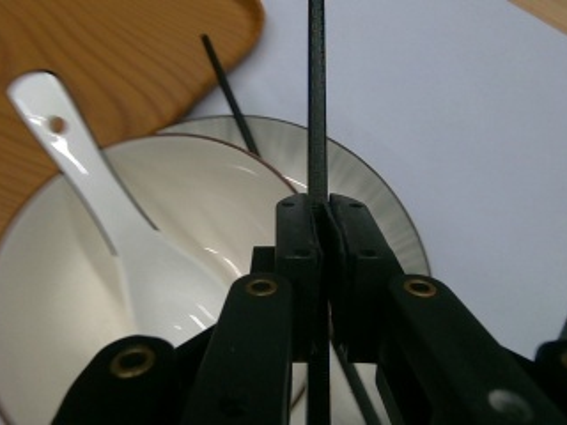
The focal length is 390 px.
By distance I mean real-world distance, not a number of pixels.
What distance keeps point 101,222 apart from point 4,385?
0.058 m

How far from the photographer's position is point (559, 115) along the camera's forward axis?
0.255 metres

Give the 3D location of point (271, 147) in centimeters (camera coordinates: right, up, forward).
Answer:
(-0.6, 3.4, 20.4)

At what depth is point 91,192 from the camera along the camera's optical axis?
0.453ft

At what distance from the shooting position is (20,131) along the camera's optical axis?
0.711 feet

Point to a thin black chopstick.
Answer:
(316,98)

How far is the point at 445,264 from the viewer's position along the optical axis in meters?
0.214

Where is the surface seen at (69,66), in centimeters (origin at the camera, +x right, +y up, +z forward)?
(-13.0, 8.9, 23.3)

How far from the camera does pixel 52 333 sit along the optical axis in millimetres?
141

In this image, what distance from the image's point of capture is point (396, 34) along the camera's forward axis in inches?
10.49

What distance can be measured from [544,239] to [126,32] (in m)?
0.286

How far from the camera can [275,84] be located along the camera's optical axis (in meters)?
0.244

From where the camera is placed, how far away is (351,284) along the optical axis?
0.076 meters

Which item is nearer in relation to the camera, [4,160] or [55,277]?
[55,277]

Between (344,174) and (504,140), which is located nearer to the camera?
(344,174)

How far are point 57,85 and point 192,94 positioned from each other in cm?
10.8

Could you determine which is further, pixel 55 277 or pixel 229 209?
pixel 229 209

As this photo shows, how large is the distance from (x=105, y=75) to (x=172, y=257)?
14.2 centimetres
